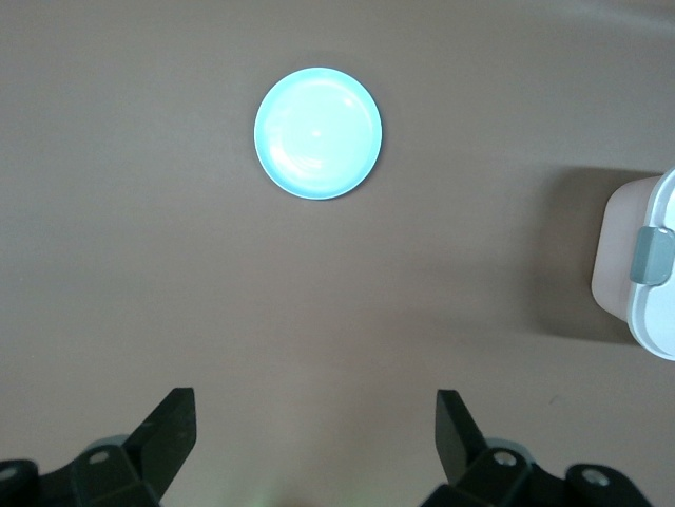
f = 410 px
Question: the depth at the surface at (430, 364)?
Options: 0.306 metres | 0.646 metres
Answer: 0.646 metres

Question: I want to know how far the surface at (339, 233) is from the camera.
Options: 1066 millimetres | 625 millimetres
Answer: 625 millimetres

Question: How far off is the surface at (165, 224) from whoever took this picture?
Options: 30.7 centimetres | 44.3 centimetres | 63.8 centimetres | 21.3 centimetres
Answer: 63.8 centimetres

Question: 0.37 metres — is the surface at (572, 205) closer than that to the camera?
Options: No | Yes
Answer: No

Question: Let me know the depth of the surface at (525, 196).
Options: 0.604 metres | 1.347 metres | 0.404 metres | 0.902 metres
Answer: 0.604 metres

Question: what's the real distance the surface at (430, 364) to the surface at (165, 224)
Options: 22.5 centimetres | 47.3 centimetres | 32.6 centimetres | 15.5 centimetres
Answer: 47.3 centimetres

